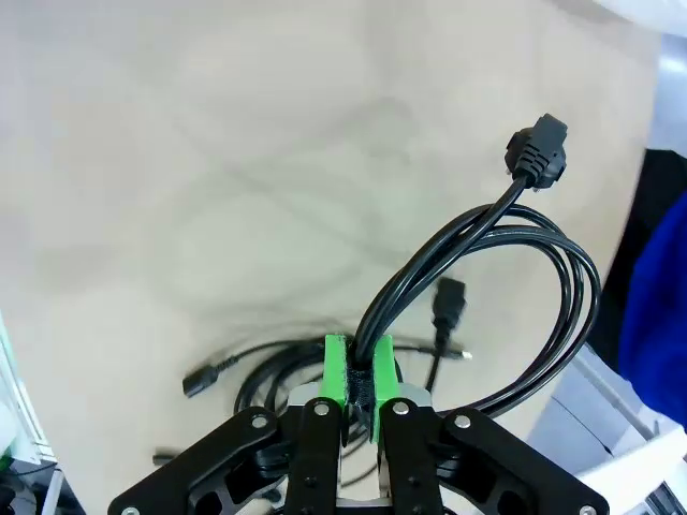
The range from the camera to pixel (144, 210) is 23.8 cm.
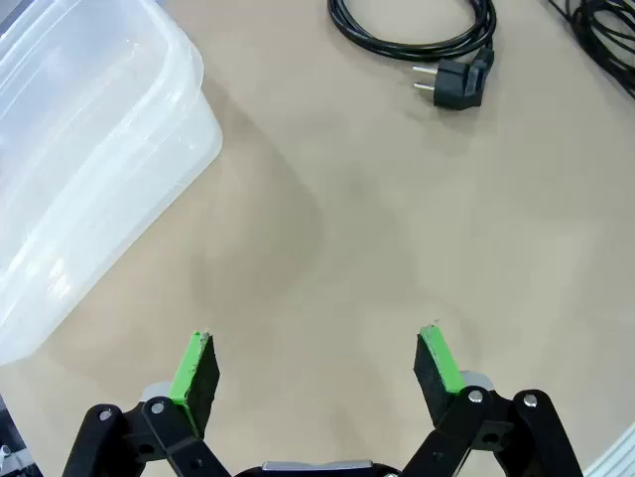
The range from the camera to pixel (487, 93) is 24.2 cm.
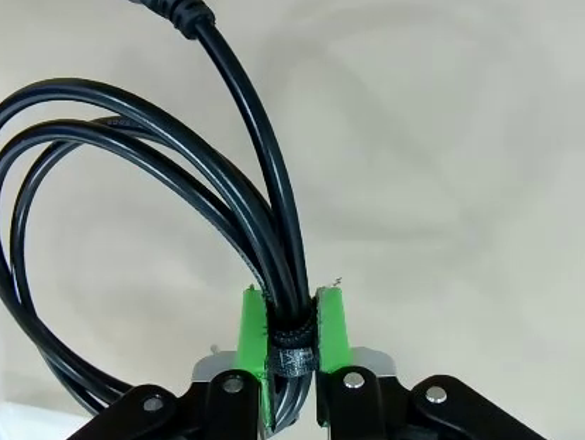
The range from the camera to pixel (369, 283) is 30.9 cm.
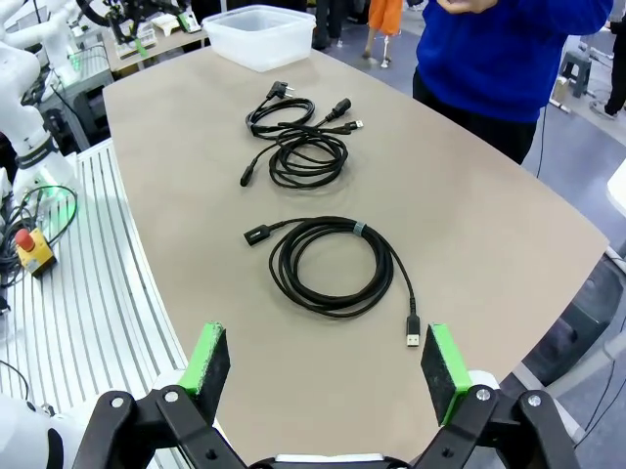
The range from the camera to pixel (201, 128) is 66.6 cm.
